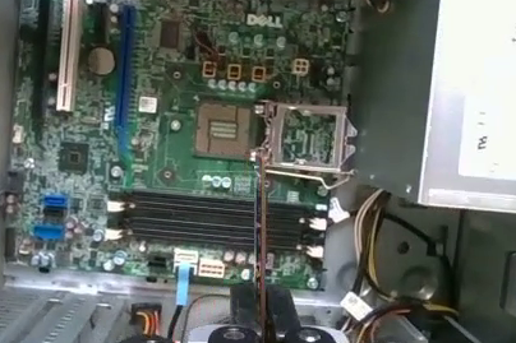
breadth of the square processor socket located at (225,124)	4 cm
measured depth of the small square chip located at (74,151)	38 cm
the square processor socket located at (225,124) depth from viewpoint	38 cm
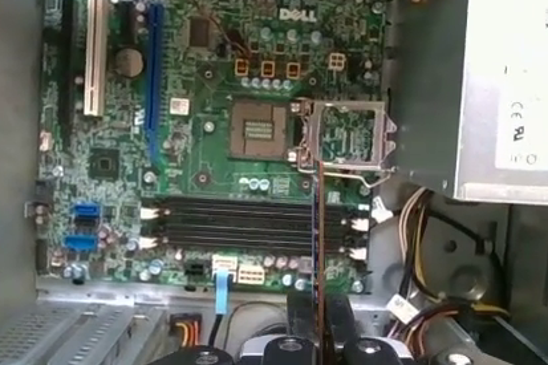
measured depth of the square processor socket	38 cm
